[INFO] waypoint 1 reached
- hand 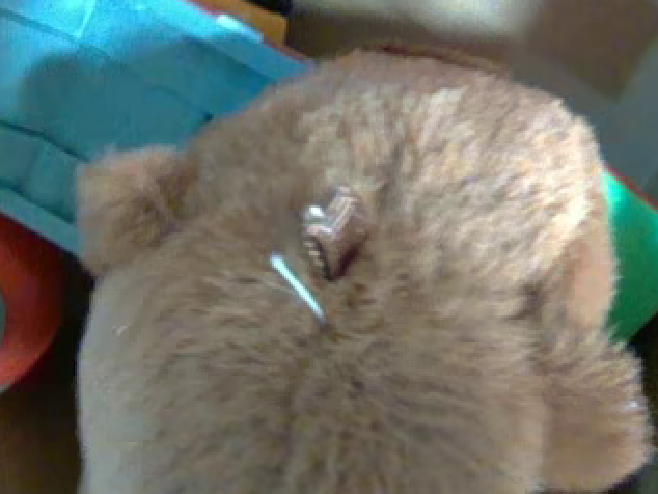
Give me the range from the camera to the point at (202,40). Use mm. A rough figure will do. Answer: 95 millimeters
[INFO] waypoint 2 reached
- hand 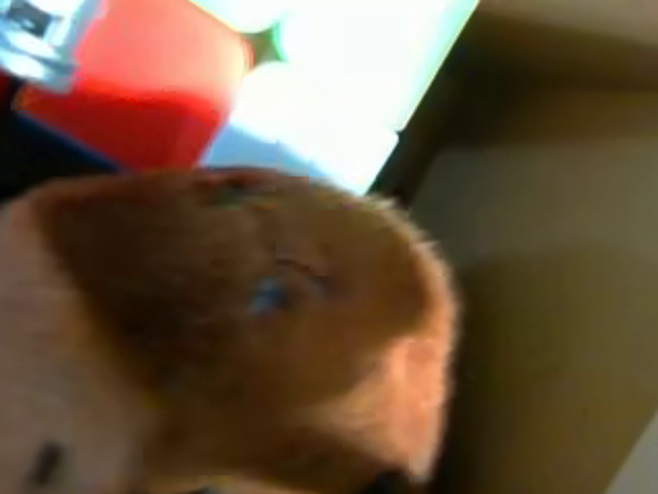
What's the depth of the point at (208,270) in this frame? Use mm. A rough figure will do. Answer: 72 millimeters
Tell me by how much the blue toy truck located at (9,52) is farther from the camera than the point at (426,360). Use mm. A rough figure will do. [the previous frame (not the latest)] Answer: 26 millimeters
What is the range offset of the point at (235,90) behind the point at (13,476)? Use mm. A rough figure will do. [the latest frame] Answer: 23 millimeters
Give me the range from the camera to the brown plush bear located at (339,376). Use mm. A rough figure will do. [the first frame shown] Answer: 68 millimeters
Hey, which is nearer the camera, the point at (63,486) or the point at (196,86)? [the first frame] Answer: The point at (196,86)
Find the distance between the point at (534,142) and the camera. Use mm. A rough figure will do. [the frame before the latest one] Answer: 80 millimeters
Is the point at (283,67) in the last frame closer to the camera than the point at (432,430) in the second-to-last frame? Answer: No
